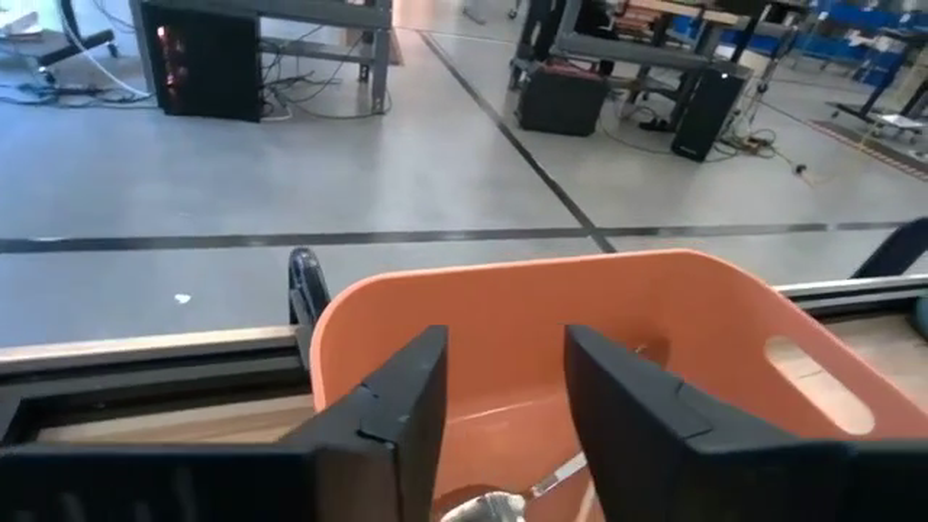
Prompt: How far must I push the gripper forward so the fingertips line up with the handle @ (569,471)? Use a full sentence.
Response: To be level with the handle @ (569,471), the gripper must still advance 62 millimetres.

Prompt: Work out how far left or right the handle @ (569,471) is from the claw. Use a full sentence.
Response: The sideways correction needed to align the end effector with the handle @ (569,471) is 33 millimetres right.

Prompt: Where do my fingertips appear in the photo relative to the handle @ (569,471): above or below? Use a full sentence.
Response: The fingertips appear above the handle @ (569,471) in the photo.

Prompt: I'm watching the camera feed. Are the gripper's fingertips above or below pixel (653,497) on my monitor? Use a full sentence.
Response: The gripper's fingertips appear above pixel (653,497) in the frame.

